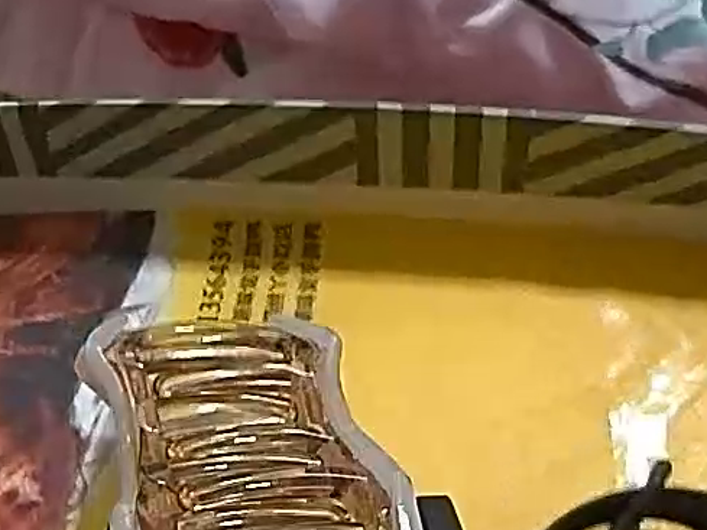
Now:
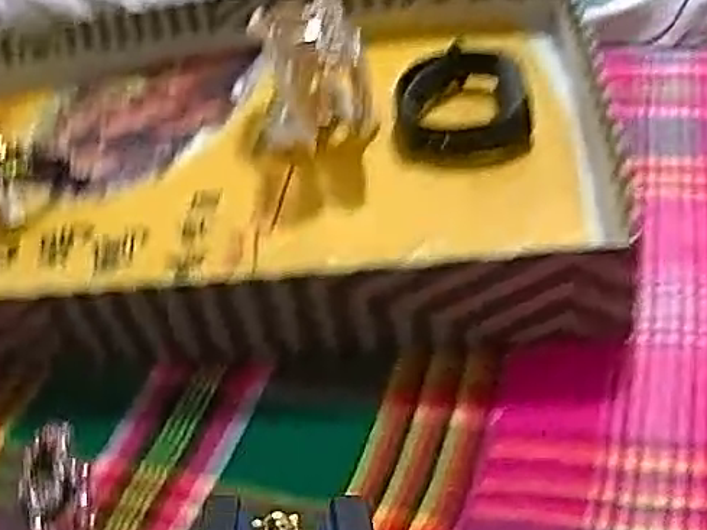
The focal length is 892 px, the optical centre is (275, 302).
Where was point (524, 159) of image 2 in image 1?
out of view
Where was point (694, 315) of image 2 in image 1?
out of view
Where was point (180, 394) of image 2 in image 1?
out of view
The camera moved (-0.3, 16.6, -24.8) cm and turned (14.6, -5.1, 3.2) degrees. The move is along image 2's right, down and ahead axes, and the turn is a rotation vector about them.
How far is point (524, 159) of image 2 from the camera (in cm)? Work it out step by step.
Match in image 1: out of view, so can't triangulate
Estimated depth ≈ 32.6 cm
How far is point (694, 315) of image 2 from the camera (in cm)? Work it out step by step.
Match in image 1: out of view, so can't triangulate
Estimated depth ≈ 25.0 cm
